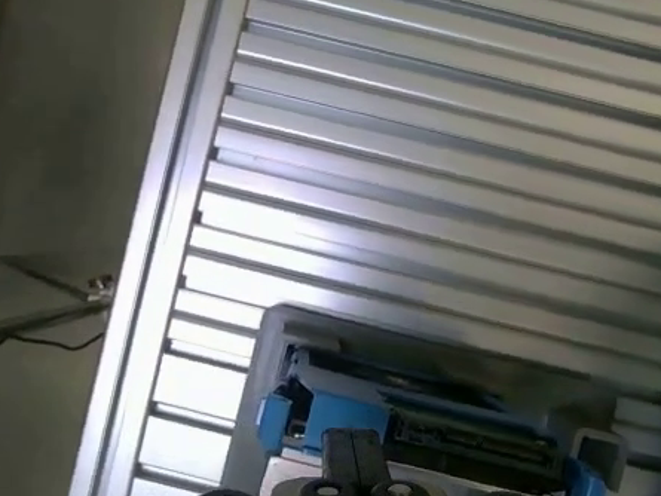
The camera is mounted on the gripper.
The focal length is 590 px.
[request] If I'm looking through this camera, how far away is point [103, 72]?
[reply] 116.9 cm
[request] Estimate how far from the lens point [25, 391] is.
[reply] 116.6 cm
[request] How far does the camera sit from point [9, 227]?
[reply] 116.0 cm
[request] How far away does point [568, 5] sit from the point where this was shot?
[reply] 35.6 cm
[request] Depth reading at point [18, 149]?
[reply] 116.4 cm
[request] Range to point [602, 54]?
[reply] 35.6 cm
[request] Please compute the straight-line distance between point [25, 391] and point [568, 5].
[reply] 120.1 cm
